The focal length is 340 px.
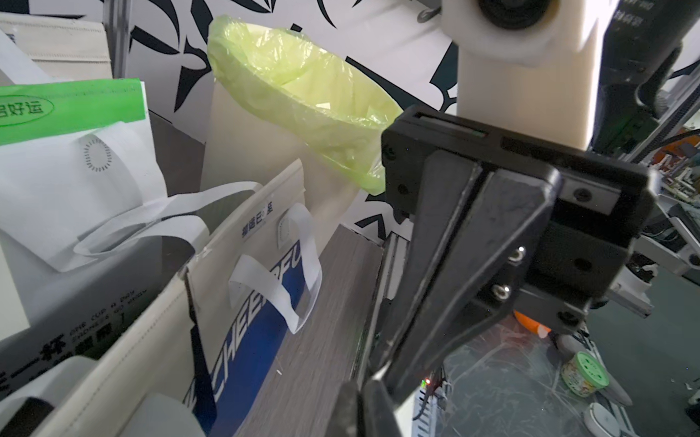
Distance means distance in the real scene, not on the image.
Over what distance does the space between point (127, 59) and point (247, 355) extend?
762 mm

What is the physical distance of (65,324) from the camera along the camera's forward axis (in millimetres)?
315

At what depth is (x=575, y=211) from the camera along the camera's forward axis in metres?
0.133

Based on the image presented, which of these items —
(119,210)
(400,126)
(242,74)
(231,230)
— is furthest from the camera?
(242,74)

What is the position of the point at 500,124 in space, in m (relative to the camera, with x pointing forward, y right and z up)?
(0.139, 0.064, 0.037)

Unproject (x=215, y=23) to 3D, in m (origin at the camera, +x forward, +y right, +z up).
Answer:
(0.412, -0.165, 0.225)

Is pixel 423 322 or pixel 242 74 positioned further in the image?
pixel 242 74

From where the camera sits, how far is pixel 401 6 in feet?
1.966

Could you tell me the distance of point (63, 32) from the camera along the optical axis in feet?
1.065

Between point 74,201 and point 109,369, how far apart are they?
182mm

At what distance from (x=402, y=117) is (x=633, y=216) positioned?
0.094 m

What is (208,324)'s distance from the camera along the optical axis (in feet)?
0.764

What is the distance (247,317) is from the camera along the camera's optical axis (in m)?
0.309

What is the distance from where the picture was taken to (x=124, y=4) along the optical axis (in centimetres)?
70.3

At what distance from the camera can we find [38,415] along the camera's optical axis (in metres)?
0.153

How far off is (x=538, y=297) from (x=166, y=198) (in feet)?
1.044

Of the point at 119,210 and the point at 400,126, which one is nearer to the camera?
the point at 400,126
